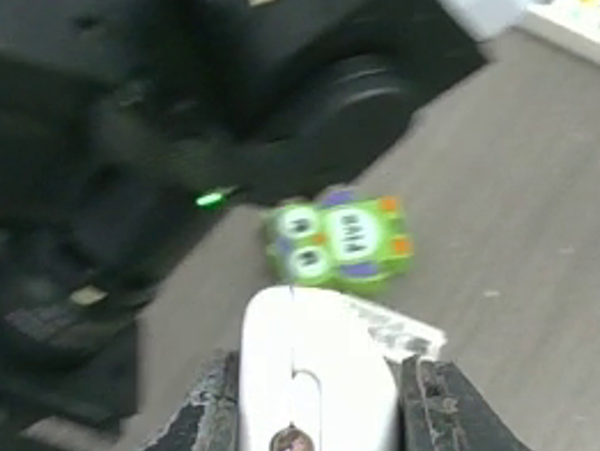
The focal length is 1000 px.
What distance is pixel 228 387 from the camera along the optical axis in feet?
0.410

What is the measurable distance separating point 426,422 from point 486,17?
0.564 ft

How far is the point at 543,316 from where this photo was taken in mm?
506

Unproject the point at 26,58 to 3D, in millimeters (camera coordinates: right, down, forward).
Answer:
(-65, -40, 242)

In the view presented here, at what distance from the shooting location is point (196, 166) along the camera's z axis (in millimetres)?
278

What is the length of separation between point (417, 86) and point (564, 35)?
348 millimetres

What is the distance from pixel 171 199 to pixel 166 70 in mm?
41

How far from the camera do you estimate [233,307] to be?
0.507m

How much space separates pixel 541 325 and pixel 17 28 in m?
0.338

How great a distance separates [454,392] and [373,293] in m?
0.389

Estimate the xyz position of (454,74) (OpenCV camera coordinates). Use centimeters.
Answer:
(4.3, -4.2, 27.4)

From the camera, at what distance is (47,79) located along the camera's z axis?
0.248 m

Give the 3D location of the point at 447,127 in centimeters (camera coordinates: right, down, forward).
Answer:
(8.5, -5.5, 56.3)

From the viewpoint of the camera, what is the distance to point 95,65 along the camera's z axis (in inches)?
10.03

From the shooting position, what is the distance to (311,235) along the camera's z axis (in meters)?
0.507

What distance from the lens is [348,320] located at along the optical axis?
0.406 ft

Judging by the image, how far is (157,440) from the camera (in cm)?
10.7
